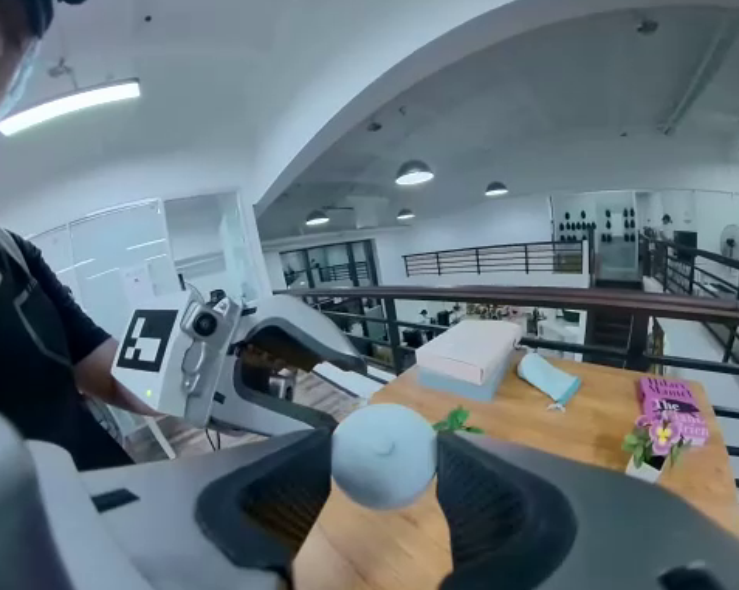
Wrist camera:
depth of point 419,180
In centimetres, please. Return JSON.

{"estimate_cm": 299.7}

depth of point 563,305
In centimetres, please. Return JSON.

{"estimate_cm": 70.8}

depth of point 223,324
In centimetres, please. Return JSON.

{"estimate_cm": 16.0}

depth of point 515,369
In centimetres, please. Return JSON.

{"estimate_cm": 68.2}

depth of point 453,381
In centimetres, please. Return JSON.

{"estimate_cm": 63.5}

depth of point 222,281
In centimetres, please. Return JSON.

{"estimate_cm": 447.5}

